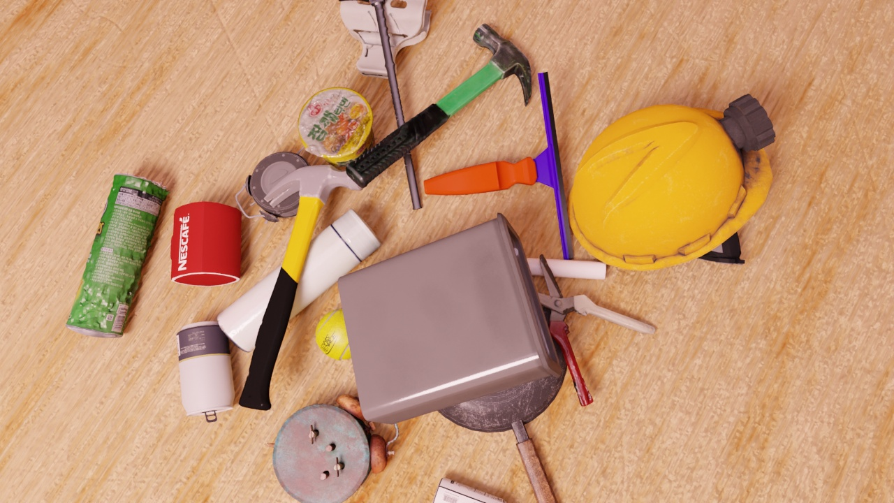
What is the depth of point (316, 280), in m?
0.820
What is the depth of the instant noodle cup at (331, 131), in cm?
87.3
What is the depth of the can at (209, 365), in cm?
83.7
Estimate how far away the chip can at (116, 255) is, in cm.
88.4
